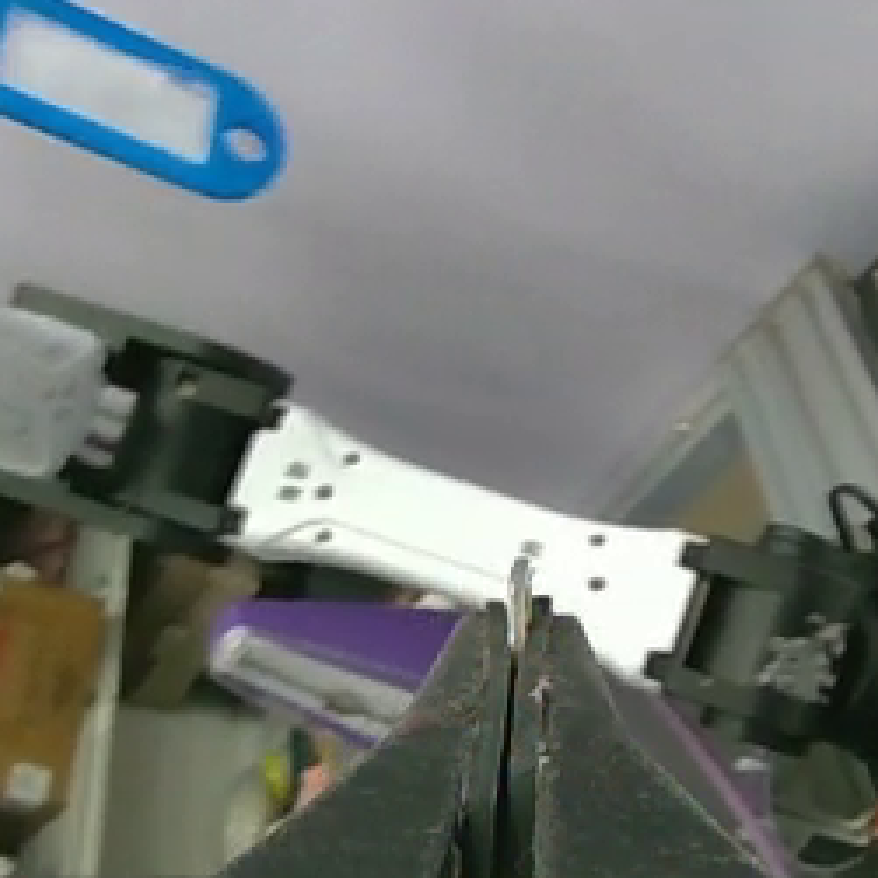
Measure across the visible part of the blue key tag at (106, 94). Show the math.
Real size ≈ 1.8 cm
Endpoints: (83, 148), (134, 33)
Apparent size = √((134 − 83)² + (148 − 33)²) = 126 px
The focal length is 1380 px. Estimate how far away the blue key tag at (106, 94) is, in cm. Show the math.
Depth = focal length × real size / apparent size = 1380 × 1.8 / 126 = 19.7 cm
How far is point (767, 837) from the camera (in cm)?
67.0
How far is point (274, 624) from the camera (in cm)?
85.2
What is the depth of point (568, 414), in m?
0.88
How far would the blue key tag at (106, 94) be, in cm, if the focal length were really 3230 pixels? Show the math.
Depth = focal length × real size / apparent size = 3230 × 1.8 / 126 = 46.1 cm
